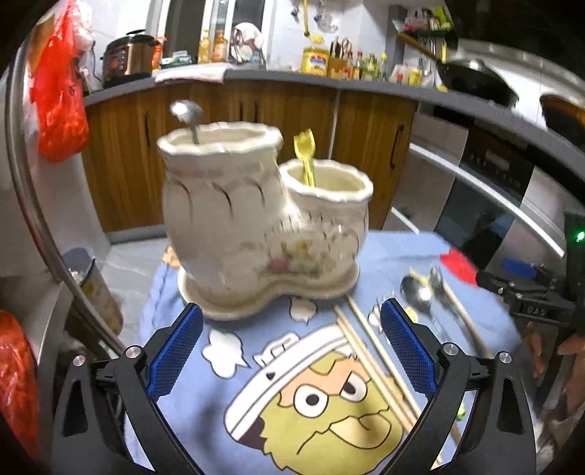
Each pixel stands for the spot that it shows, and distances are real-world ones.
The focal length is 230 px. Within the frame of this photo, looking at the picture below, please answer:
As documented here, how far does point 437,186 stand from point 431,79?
2.926 ft

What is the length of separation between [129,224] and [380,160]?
46.42 inches

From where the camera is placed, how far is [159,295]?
7.57 inches

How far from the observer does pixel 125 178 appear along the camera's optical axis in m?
0.784

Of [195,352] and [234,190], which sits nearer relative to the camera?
[234,190]

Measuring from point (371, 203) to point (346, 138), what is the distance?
0.319 m

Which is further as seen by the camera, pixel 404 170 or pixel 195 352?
pixel 404 170

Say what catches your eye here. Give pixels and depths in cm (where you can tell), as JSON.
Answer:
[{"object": "metal spoon", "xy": [187, 113], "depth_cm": 14.5}, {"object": "curved metal rail", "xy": [33, 205]}, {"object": "yellow plastic fork", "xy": [305, 154], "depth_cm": 20.3}, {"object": "blue cartoon cloth", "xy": [227, 380], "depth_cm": 14.7}, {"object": "bin", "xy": [91, 289]}, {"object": "cream ceramic holder", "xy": [256, 227], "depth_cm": 14.0}]

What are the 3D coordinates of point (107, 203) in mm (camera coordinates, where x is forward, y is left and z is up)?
(809, 907, 186)

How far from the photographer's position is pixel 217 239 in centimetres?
13.2

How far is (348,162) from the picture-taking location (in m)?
0.918

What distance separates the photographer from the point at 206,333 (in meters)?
0.177

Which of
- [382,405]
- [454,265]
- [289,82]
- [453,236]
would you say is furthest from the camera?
[289,82]

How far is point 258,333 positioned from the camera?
0.617 feet

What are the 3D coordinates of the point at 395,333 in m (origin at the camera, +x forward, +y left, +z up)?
(0.092, -0.048, -0.043)

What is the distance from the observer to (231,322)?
0.629 ft

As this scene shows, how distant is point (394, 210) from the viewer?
0.639 meters

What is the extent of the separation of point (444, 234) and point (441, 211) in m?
0.063
